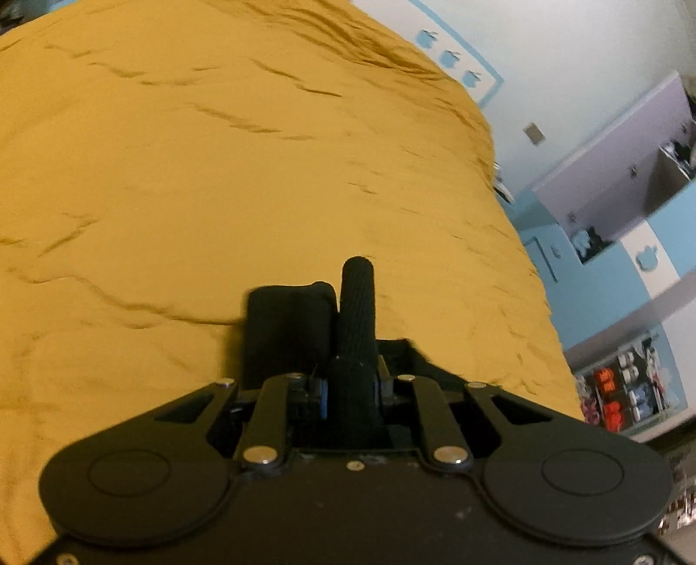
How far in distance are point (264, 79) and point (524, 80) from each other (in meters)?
1.67

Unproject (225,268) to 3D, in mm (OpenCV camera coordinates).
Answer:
(-122, -17, 290)

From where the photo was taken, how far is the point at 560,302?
5.571ft

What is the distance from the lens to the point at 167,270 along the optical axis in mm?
247

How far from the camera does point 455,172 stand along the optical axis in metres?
0.99

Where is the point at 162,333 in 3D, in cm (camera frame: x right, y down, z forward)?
(-15.0, 3.6, 22.0)

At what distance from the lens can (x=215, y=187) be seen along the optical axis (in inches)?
13.00

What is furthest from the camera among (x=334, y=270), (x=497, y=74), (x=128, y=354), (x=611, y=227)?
(x=611, y=227)

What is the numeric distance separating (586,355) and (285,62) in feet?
7.06

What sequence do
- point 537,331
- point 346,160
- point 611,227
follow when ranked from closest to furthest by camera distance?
point 346,160 → point 537,331 → point 611,227

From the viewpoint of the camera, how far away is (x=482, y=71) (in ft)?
4.63

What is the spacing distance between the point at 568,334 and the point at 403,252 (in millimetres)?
1636

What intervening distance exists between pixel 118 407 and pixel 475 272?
64.8 cm

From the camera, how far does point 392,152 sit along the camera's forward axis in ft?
2.41

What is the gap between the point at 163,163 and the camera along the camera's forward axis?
295 millimetres

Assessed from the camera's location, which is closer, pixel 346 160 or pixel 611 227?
pixel 346 160

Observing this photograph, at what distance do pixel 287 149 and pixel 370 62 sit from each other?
910 mm

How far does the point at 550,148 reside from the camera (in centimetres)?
182.5

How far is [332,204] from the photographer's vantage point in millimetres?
457

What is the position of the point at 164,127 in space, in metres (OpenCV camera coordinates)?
(-0.238, -0.199, 0.318)

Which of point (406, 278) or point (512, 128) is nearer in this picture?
point (406, 278)

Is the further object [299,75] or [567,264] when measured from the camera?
[567,264]

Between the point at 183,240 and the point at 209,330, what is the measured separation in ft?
0.30
